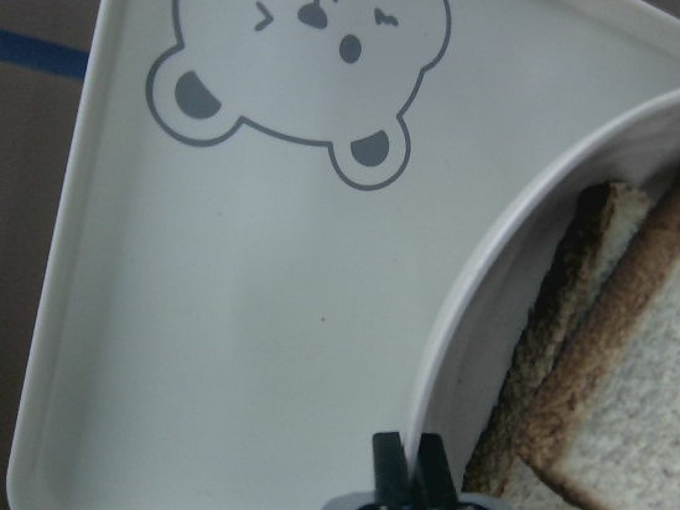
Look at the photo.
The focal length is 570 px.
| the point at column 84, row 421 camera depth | 0.20 m |
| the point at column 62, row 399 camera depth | 0.19 m |
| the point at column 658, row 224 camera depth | 0.17 m |
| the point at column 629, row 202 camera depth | 0.17 m |
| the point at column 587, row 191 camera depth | 0.17 m |
